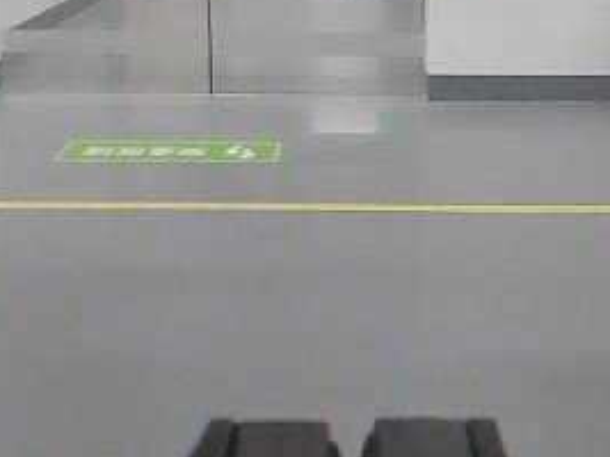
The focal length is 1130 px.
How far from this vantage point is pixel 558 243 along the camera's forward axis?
2.94 m

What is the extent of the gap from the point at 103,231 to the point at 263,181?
0.61 meters

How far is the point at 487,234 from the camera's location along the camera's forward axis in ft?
9.85

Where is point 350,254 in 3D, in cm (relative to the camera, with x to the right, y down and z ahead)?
(11.5, 6.6, 287.4)

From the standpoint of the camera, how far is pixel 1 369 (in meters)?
2.28

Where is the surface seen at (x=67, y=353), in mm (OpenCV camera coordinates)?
(-481, 251, 2346)

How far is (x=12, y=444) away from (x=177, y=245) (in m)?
1.01

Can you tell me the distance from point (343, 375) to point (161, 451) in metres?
0.42

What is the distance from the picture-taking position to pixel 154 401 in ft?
7.03

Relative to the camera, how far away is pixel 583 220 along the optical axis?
3101 mm

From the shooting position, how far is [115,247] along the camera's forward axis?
2.92 metres

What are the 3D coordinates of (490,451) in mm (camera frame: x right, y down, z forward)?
(20, 24, 126)

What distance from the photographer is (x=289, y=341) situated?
2.39 metres

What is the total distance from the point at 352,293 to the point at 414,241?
1.326ft

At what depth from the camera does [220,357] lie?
2315 millimetres

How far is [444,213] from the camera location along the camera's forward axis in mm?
3173

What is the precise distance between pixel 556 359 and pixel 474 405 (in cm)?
27.5
